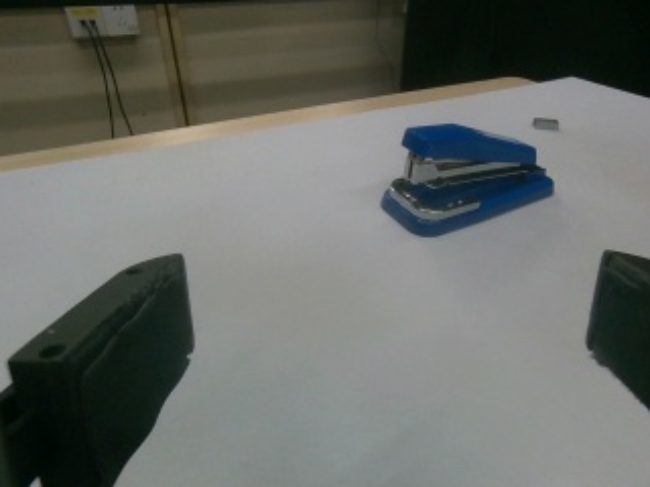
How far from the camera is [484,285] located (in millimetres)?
248

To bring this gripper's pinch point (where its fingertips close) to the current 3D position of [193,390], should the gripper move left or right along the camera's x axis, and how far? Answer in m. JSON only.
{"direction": "left", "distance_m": 0.071}

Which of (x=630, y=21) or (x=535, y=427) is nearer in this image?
(x=535, y=427)

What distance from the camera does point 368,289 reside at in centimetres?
24.6

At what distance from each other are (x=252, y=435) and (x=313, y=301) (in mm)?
80

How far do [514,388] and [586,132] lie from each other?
36.1cm

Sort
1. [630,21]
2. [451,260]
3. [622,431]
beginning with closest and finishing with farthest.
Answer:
[622,431], [451,260], [630,21]

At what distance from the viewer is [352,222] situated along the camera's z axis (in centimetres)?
30.3

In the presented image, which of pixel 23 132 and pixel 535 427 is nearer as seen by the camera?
pixel 535 427

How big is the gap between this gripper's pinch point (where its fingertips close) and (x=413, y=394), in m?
0.099

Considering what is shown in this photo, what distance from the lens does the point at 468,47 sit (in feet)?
4.490

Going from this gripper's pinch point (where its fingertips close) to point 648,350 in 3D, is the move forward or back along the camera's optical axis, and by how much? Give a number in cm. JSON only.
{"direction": "back", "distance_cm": 4.0}

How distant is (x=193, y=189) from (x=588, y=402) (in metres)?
0.285

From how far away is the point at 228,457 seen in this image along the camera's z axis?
168 millimetres

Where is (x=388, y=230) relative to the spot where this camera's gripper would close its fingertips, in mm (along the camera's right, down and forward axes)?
(28, -16, 181)

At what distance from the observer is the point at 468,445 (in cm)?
17.0

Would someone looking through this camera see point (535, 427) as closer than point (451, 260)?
Yes

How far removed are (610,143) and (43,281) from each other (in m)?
0.485

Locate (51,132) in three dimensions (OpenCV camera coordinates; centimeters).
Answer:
(-76.2, -30.9, 126.1)

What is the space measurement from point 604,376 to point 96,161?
1.272 feet

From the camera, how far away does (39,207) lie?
31.6 cm

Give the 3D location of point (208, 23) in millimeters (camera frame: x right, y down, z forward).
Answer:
(-361, -684, 1382)

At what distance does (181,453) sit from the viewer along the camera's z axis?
0.556ft

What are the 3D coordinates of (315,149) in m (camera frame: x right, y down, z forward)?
(-0.008, -0.086, 0.403)

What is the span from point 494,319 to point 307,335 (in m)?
0.097

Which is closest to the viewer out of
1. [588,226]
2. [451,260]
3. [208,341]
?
[208,341]

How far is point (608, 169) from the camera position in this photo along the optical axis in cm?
37.3
